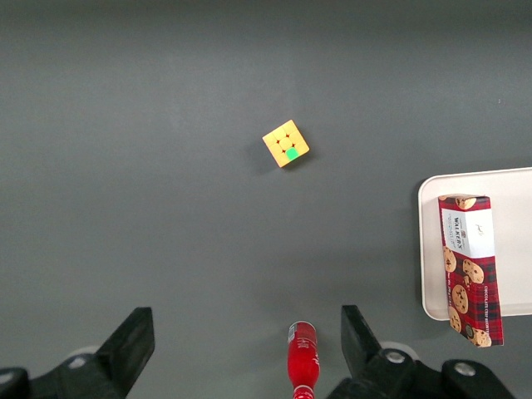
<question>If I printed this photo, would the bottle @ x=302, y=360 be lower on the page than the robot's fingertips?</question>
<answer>yes</answer>
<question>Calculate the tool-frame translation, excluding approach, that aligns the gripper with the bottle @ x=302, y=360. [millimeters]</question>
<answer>66 to the right / 240 down</answer>
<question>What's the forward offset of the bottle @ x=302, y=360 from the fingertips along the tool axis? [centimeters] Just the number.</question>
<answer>29</answer>
